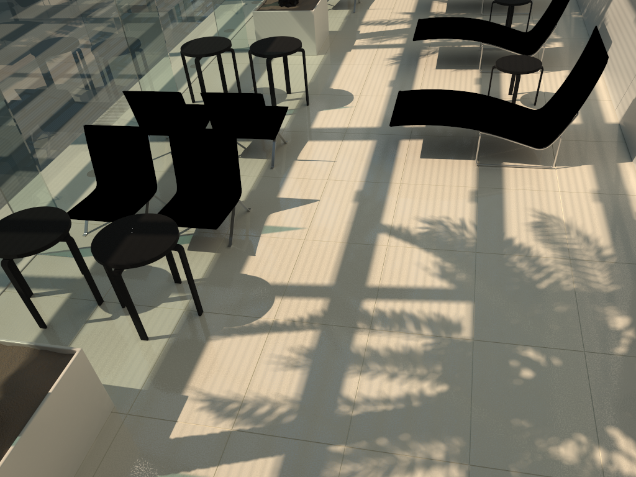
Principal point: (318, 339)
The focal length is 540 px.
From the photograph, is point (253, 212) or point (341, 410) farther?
point (253, 212)

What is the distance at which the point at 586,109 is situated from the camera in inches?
270

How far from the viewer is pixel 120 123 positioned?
6.65m

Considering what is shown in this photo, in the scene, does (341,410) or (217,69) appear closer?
(341,410)

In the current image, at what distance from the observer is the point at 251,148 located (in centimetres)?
675

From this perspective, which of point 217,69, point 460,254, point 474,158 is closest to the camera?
point 460,254

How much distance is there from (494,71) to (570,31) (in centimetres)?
208

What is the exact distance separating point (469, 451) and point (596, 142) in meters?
4.59

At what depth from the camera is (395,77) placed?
7.97m

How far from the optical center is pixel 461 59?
8.24 metres

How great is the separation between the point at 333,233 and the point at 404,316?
53.0 inches

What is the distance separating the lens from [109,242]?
166 inches

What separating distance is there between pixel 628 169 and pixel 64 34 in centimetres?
608

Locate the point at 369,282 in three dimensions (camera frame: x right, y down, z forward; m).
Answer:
(0.46, -0.50, 4.84)

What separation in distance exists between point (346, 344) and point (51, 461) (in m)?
2.25

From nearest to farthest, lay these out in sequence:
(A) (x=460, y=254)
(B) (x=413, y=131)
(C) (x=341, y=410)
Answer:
(C) (x=341, y=410) → (A) (x=460, y=254) → (B) (x=413, y=131)

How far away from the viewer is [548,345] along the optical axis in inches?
165

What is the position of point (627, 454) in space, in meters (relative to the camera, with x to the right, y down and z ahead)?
(2.00, 0.74, 3.50)

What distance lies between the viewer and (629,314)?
4354 mm

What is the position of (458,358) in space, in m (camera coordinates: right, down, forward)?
(1.08, 0.14, 4.17)

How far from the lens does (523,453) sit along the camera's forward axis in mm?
3565

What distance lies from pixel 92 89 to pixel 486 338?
5.08 metres

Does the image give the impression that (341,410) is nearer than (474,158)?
Yes
